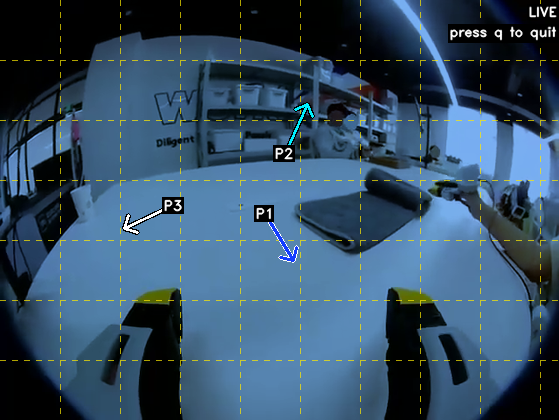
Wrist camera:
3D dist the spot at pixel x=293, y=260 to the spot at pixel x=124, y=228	330 mm
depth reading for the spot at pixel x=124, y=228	265 mm
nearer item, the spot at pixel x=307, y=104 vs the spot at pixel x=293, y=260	the spot at pixel x=293, y=260
